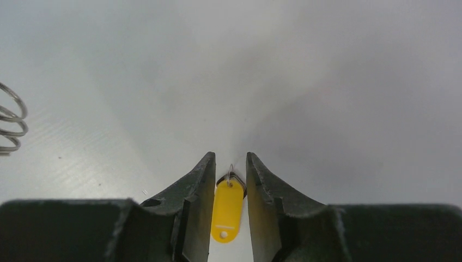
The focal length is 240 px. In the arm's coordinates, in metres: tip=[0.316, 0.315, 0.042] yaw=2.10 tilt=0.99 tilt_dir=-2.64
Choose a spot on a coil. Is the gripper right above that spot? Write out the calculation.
Coil: at (8, 117)
Going straight down, the gripper lands at: (228, 157)
Offset right in the picture: about -0.171 m
Offset up in the picture: about 0.030 m
Picture right, in the arm's axes = (cos(yaw), sin(yaw)) = (cos(2.10), sin(2.10)) = (-0.505, 0.863)
Picture up, in the arm's axes = (-sin(yaw), cos(yaw)) = (-0.863, -0.505)
Move = offset right * picture right + offset up * picture up = -0.171 * (-0.505, 0.863) + 0.030 * (-0.863, -0.505) = (0.060, -0.163) m
Goal = tip + move = (0.316, 0.315) + (0.060, -0.163) = (0.376, 0.152) m
Length of the move = sqrt(0.060^2 + (-0.163)^2) = 0.174 m
Lined up (within 0.02 m)? 0.174 >= 0.02, so no
